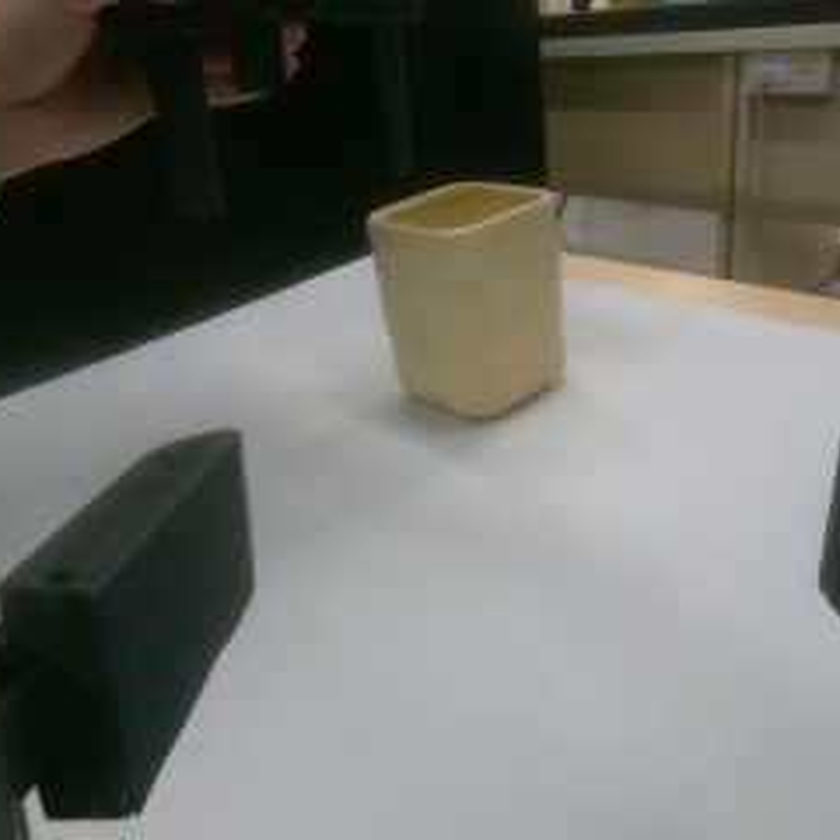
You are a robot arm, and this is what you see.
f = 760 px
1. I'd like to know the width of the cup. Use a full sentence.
To grasp the cup, the gripper must open about 9.7 cm.
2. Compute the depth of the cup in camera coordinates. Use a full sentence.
The cup sits 38.1 cm from the camera.
